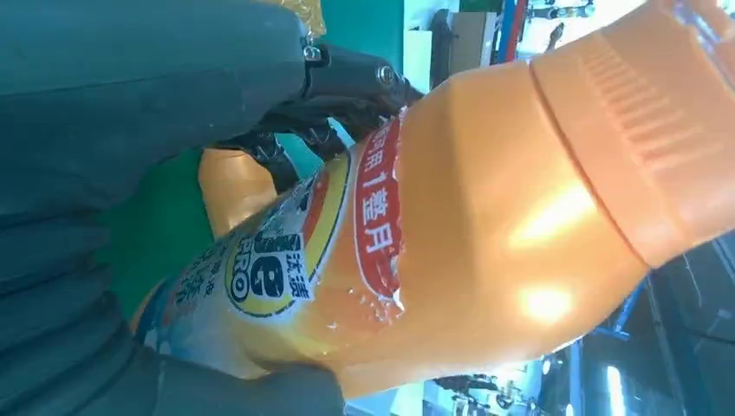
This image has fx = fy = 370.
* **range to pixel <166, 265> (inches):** 13.4
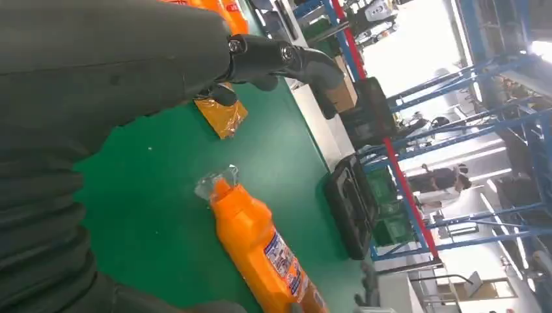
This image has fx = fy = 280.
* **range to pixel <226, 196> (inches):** 14.3
